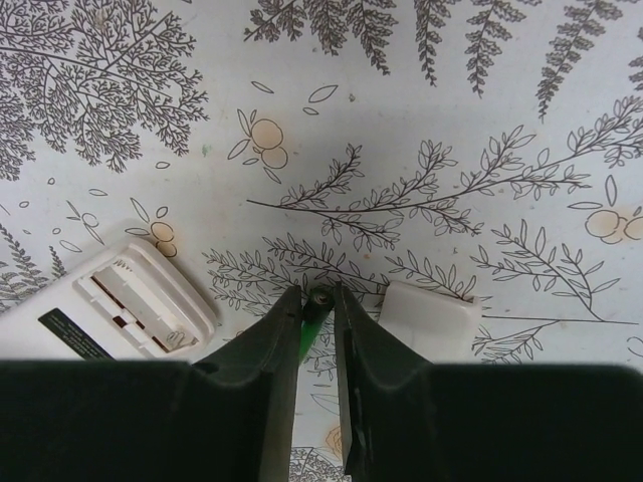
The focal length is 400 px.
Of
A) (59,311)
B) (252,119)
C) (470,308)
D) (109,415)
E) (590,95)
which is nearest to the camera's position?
(109,415)

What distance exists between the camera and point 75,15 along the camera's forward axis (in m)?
0.115

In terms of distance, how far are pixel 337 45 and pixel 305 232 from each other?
6.0 centimetres

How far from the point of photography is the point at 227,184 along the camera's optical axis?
0.135 meters

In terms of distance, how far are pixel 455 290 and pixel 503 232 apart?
2.8 cm

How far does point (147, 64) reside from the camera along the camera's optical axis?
118 millimetres

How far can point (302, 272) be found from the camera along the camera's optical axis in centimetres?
14.9

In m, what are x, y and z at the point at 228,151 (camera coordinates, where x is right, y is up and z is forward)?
(-0.030, 0.031, 0.128)

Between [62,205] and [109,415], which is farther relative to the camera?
[62,205]

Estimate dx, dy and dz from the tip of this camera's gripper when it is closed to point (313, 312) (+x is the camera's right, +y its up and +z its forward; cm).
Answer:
(-0.2, -0.6, 0.0)

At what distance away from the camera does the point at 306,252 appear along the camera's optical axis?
0.472ft

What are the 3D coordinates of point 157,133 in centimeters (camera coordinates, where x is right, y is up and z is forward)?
(-5.4, 3.7, 13.0)

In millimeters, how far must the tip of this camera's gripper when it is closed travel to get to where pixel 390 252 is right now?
32

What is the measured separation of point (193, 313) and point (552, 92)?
0.482 ft

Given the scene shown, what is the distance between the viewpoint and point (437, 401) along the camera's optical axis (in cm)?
3.3

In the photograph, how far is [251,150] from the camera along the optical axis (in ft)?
0.415

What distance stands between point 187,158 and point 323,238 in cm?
5.4

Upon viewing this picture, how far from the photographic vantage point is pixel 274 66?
4.39 inches

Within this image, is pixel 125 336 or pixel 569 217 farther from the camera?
pixel 125 336

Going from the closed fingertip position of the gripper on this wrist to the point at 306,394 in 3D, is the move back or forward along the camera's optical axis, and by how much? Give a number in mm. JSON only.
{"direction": "forward", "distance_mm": 39}

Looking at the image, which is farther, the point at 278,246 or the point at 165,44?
the point at 278,246

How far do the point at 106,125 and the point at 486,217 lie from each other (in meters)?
0.128

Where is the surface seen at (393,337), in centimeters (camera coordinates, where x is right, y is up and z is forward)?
(1.7, -2.3, 9.6)

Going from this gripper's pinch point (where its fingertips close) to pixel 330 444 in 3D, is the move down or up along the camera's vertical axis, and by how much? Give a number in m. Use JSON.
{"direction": "down", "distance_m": 0.086}

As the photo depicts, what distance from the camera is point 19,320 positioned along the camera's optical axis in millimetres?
173

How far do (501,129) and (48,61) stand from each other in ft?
0.459

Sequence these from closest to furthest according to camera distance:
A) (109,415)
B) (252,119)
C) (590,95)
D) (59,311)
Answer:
(109,415)
(590,95)
(252,119)
(59,311)
